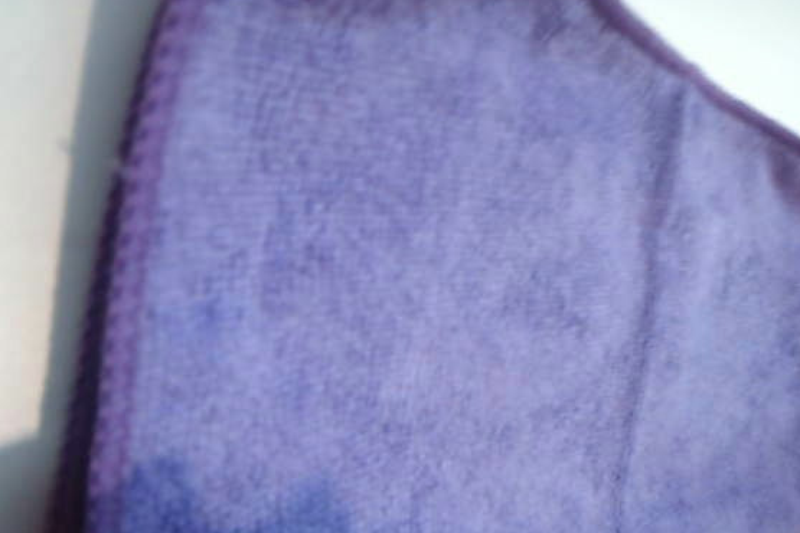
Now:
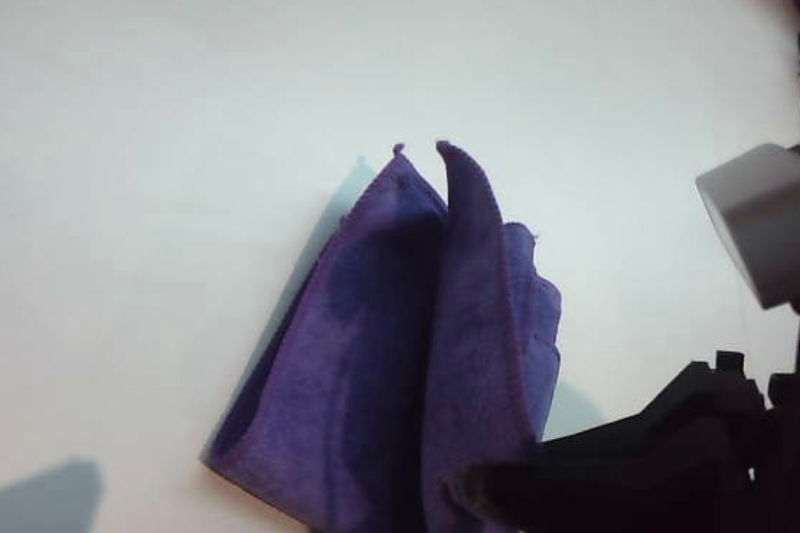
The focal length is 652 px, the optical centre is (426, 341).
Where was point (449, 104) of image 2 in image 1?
out of view
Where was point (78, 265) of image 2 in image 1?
[46, 201]
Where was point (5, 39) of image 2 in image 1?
out of view
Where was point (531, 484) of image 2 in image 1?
moved
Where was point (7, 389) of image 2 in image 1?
out of view
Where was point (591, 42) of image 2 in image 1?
out of view
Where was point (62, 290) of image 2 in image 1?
[2, 265]
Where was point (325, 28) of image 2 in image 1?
out of view
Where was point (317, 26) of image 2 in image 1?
out of view
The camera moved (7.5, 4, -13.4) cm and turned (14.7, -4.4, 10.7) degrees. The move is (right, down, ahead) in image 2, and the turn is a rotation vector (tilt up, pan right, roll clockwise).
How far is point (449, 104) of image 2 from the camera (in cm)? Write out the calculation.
In image 1: out of view, so can't triangulate
Estimated depth ≈ 35.5 cm
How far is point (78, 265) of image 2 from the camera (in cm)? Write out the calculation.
In image 1: (46, 201)
Lens distortion: small
With the camera's turn undone = (46, 201) rotated by (-14.7, 4.4, -10.7) degrees = (110, 436)
Parallax in y = 436 − 265 = 171 px
Pixels from centre = 436 − 341 = 95 px
Depth = (focal length × move down − pixels from centre × move ahead) / parallax = (652 × 4 − 95 × (-13.4)) / 171 = (2608 − (-1273)) / 171 = 3881 / 171 = 22.7 cm
